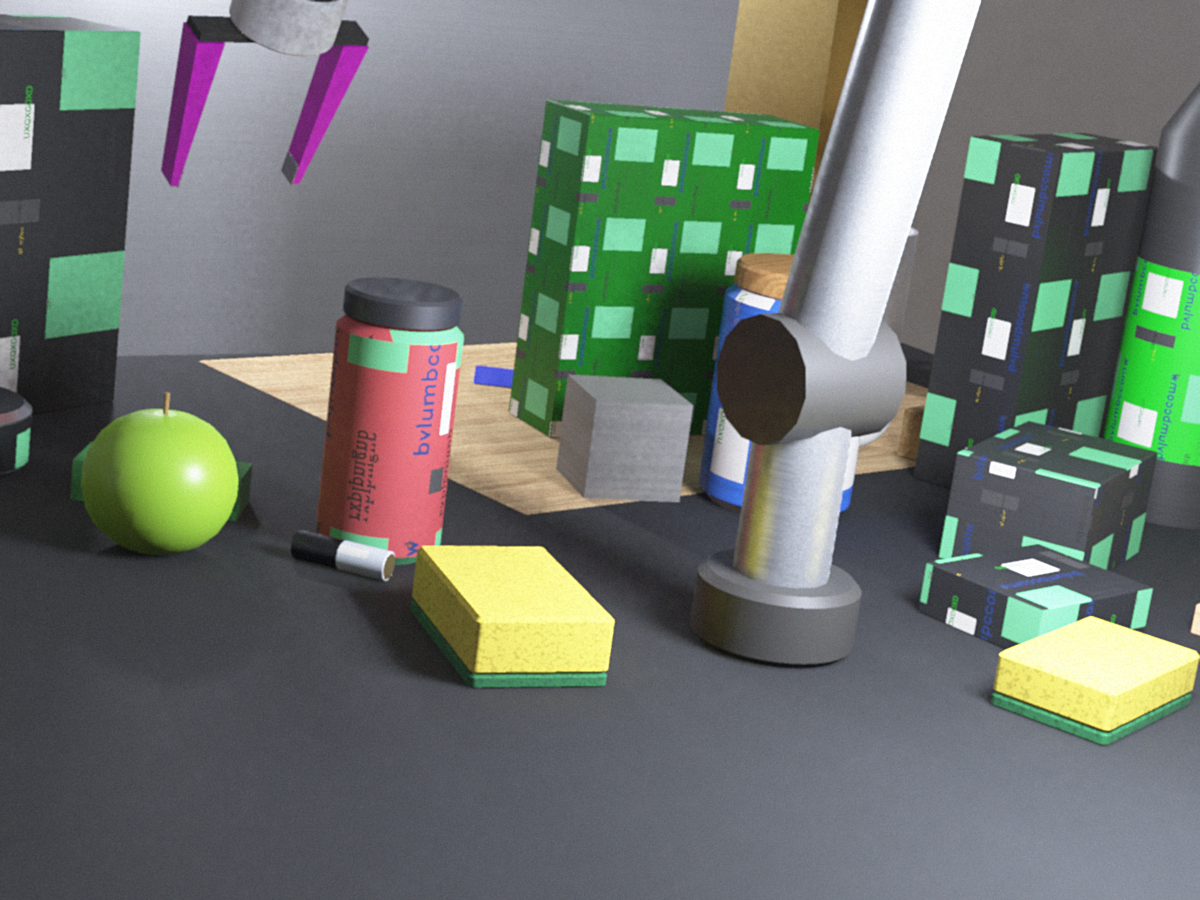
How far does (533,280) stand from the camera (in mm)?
1390

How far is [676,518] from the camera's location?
1.242 meters

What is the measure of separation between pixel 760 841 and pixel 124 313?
104.5 centimetres

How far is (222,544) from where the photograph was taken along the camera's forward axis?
1.096 meters

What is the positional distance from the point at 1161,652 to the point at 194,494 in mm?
456

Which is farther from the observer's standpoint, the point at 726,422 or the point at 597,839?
the point at 726,422

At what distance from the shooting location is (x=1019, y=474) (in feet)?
3.937

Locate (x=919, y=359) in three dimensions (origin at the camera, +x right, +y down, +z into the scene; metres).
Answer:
(0.252, -0.071, 1.759)

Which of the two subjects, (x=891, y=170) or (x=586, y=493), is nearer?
(x=891, y=170)

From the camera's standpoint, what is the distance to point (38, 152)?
1230 millimetres

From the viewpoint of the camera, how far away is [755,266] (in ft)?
4.083

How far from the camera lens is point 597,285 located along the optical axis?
1360 millimetres

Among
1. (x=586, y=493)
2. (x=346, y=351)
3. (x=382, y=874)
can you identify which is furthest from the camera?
(x=586, y=493)

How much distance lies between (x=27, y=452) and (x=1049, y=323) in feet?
1.986

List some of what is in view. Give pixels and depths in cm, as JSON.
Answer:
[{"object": "box", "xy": [647, 243], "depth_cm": 136.9}]

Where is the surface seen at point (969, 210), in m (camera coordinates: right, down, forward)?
(0.223, -0.145, 1.346)

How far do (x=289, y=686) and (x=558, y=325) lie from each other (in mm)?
480

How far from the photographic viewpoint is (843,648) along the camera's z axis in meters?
1.038
